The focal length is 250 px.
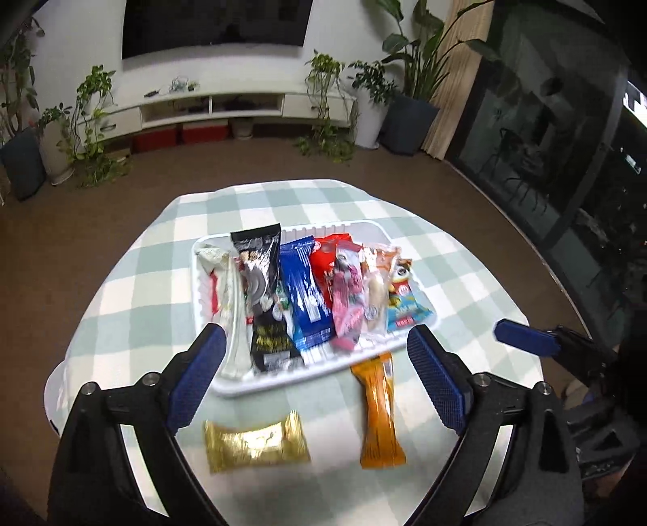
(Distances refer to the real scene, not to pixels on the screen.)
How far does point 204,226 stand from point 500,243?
193.4cm

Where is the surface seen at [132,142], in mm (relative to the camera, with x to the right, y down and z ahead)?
(-1337, -857, 1298)

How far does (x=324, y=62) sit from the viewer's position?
1349 millimetres

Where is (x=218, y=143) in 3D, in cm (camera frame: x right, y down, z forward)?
(-71.4, -85.2, 158.6)

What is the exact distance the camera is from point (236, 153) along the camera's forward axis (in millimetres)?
1499

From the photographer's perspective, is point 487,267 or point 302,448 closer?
point 302,448

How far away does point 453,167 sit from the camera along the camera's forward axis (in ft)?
7.591

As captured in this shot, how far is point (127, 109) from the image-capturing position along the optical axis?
103.3 centimetres

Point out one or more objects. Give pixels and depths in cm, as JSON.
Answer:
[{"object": "white tray", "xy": [226, 386], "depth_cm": 19.8}, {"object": "green-and-white checked cloth", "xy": [133, 299], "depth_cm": 25.5}, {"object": "orange packet", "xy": [378, 408], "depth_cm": 20.7}, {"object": "gold packet", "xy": [254, 441], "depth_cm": 17.7}]

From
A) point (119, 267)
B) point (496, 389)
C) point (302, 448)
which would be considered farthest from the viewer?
point (119, 267)

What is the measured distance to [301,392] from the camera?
235mm

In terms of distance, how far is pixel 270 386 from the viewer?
23.0 cm

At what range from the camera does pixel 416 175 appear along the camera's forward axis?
1.830 metres

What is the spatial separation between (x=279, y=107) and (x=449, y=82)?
5.373 ft

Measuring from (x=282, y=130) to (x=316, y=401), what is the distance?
6.658 ft

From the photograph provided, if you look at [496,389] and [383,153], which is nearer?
[496,389]

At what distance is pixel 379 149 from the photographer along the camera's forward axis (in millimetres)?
2010

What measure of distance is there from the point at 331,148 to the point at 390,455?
1798mm
